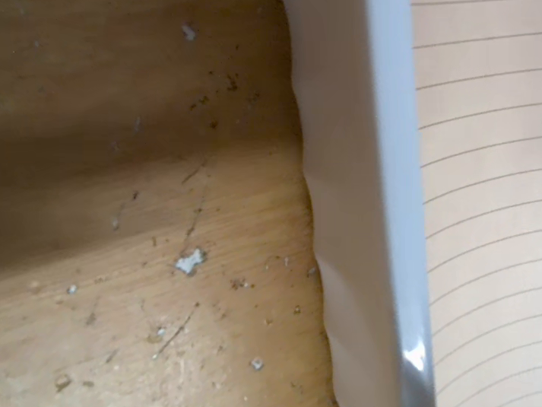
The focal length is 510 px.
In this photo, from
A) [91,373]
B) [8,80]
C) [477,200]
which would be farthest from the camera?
[477,200]

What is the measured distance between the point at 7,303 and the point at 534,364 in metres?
0.192

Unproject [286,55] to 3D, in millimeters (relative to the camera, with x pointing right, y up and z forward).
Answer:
(6, 39, 141)

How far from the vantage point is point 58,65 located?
0.121 meters

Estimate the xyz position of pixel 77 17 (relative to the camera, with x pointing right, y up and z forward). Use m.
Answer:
(-0.042, 0.039, 0.120)

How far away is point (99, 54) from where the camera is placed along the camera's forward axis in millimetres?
123

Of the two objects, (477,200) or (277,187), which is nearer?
(277,187)

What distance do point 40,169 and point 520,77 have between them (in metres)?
0.148

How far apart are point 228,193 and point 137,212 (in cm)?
2.4

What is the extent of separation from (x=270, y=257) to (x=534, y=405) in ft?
0.472

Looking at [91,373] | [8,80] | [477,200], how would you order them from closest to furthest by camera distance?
[8,80], [91,373], [477,200]

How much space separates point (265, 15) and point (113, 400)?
4.08 inches

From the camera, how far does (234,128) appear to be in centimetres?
14.0

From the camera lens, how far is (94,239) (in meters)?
0.132

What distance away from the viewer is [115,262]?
136mm

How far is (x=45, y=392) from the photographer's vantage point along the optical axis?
0.136 meters

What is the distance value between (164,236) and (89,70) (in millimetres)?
42

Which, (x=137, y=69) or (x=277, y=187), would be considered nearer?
(x=137, y=69)

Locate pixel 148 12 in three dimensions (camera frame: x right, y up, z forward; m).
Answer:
(-0.028, 0.043, 0.126)

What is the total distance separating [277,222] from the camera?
0.152 meters

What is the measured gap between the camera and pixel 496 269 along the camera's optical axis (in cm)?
18.2

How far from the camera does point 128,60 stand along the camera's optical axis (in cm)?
12.6
